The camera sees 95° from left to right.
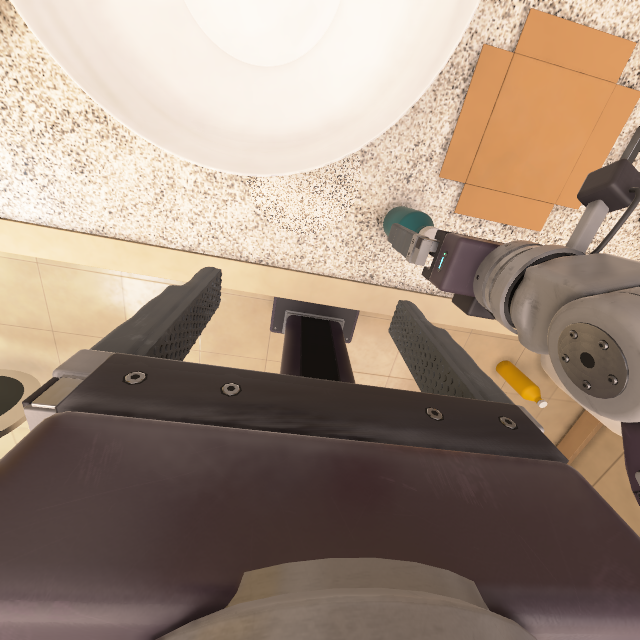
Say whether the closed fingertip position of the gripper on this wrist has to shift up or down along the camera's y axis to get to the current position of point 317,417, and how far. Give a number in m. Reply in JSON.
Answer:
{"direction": "down", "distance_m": 0.033}

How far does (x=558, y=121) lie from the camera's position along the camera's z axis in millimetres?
474

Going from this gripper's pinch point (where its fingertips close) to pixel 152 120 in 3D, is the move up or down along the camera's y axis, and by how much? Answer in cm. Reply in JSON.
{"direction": "up", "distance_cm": 24.3}

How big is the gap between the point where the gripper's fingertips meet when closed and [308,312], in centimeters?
113.1

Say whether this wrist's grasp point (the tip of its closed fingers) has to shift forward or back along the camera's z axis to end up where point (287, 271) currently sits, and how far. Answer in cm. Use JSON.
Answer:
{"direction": "forward", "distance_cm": 37.7}

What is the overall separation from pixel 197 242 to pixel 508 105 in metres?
0.567

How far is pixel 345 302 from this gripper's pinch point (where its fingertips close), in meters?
0.417

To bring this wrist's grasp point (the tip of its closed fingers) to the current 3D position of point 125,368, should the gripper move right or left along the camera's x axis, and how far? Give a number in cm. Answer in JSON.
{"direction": "left", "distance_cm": 3.8}

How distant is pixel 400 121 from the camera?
1.546ft

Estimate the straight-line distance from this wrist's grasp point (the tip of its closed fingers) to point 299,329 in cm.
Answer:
100.1

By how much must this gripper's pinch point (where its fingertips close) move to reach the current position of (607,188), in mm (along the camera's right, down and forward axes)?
(192, -74, 3)

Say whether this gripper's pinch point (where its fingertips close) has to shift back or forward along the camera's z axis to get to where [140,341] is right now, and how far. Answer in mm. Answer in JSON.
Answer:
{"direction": "back", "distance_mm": 92}

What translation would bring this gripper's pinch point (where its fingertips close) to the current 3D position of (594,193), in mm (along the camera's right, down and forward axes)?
(191, -74, 10)

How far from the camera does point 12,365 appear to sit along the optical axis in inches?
64.48

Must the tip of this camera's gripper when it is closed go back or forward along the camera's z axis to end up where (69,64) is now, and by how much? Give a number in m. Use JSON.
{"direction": "forward", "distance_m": 0.135}

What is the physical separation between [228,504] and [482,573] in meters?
0.038

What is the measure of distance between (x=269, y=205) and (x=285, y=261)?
104 millimetres

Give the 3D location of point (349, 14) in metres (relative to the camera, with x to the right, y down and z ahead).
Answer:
(0.041, -0.421, 0.401)

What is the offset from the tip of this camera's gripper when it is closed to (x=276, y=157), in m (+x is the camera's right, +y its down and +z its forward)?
(-0.054, -0.215, 0.219)

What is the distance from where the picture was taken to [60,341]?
62.45 inches
